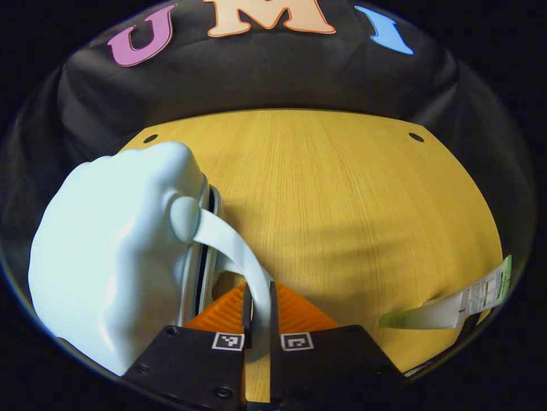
the yellow wood-grain tabletop at <342, 200> range from camera: 10.4 inches
estimated depth of the surface at <237, 89>: 16.7 inches
